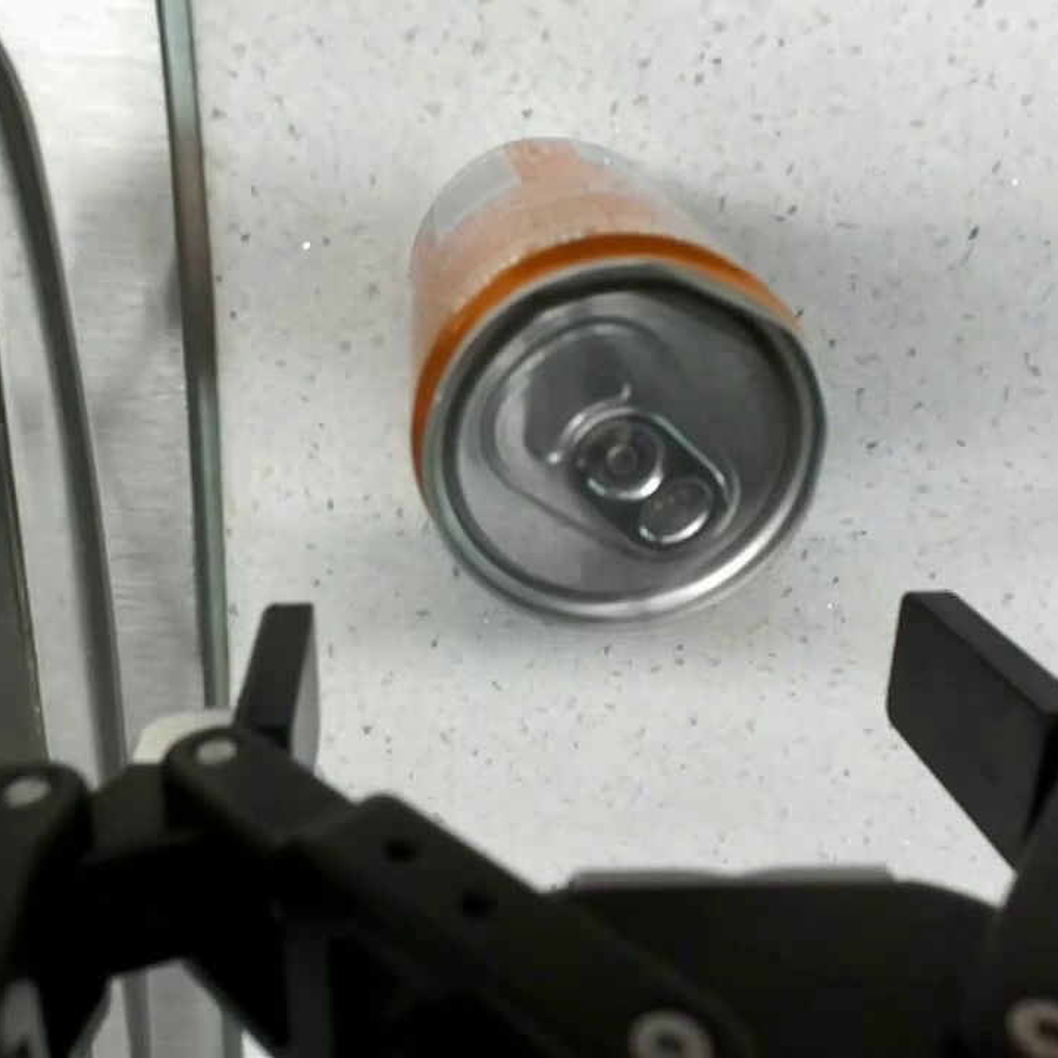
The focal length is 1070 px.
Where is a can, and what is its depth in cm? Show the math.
Position in the image: (617, 401)
Edge pixels: (415, 379), (814, 379)
Apparent size = 814 - 415 = 399 px
True size ≈ 5.2 cm
Depth = focal length * true size / apparent size = 1070 * 5.2 / 399 = 13.9 cm
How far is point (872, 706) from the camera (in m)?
0.291
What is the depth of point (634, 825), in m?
0.309
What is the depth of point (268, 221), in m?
0.230
